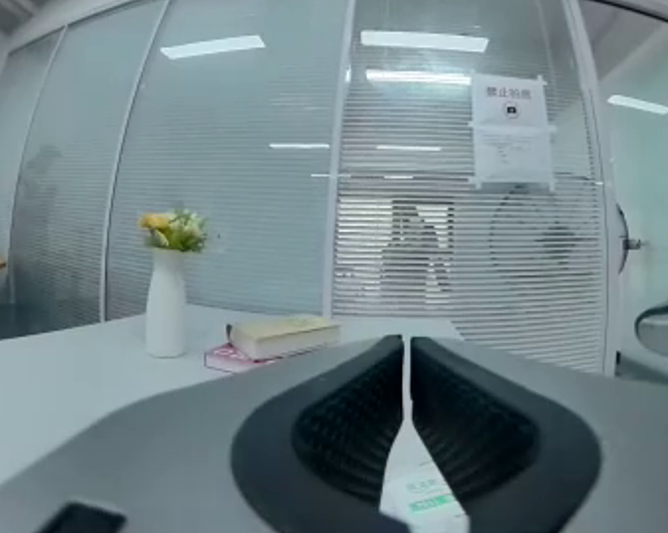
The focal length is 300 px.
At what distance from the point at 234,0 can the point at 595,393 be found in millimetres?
1892

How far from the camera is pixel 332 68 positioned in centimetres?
108.0

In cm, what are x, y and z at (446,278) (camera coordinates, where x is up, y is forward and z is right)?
(-5.3, 103.6, 39.8)

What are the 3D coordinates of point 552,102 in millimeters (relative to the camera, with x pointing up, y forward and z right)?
(656, 894, 891)

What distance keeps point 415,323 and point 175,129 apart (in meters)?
1.312

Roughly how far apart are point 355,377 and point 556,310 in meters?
1.202

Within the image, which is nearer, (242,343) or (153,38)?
(242,343)

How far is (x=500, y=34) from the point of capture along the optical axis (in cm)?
91.3

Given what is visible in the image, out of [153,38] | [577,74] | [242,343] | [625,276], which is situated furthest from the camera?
[625,276]

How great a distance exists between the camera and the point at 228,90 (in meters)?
1.191

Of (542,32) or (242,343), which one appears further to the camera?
(542,32)

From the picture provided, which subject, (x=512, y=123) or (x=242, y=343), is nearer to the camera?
(x=242, y=343)

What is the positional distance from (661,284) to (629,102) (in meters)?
1.340

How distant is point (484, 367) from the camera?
8.6 cm

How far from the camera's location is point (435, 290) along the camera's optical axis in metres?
1.047

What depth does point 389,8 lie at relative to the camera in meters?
1.014

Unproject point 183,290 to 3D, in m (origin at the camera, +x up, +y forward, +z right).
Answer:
(-0.064, 0.709, -0.351)

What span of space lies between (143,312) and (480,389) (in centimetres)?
154.3

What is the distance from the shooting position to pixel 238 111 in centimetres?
118.0

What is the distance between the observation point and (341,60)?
1.064 metres

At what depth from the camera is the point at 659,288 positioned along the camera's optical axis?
4.272ft

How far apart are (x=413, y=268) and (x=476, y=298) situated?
258 millimetres

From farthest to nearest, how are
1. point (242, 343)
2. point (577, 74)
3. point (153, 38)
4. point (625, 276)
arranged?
point (625, 276)
point (153, 38)
point (577, 74)
point (242, 343)
